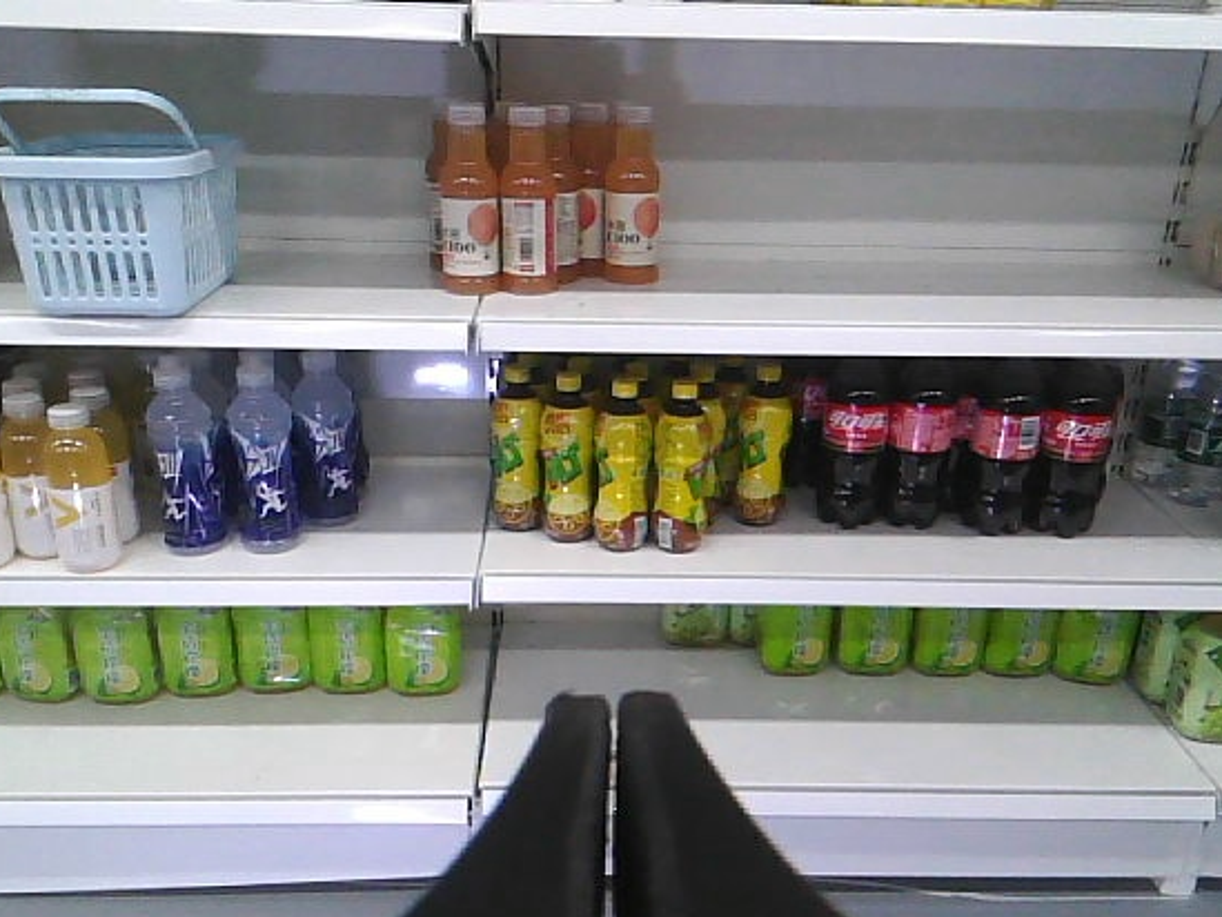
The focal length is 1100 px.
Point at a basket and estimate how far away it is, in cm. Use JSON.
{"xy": [112, 201], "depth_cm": 104.4}
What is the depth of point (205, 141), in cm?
125.5
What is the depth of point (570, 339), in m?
1.149
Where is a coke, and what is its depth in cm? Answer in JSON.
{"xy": [980, 446], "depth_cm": 135.5}
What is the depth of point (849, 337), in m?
1.154
